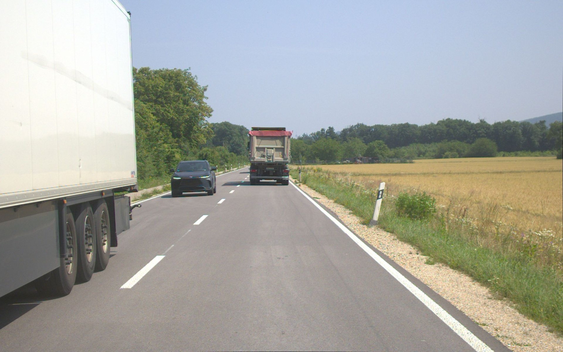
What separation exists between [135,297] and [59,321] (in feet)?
4.86

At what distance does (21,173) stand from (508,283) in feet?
21.5

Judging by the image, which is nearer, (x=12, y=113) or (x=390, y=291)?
(x=12, y=113)

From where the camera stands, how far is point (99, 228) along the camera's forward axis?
42.5ft

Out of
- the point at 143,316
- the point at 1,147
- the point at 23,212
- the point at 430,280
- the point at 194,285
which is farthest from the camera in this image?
the point at 430,280

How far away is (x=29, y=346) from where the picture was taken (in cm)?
828

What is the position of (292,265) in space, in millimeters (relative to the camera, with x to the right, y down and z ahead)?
(190, 1350, 14675)

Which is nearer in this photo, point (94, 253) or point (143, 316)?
point (143, 316)

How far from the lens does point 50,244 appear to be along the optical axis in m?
9.90

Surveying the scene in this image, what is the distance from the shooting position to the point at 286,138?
61.9 metres

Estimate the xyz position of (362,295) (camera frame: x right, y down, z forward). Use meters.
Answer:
(0.94, 1.39, 11.48)

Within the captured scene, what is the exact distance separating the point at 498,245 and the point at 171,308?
27.9ft

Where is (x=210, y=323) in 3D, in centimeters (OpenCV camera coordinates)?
(-65, 142, 945)

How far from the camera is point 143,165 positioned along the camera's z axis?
54.8 feet

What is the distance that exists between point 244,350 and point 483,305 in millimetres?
3802

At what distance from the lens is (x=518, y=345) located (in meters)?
8.56

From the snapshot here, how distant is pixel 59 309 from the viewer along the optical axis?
1052 cm

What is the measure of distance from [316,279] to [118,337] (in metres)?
4.69

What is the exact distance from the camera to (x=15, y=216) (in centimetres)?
887

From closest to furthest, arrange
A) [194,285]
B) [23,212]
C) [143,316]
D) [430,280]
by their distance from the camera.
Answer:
[23,212] → [143,316] → [194,285] → [430,280]

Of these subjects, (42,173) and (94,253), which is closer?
(42,173)

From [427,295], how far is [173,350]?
423cm

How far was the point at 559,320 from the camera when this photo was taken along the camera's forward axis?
9905 mm
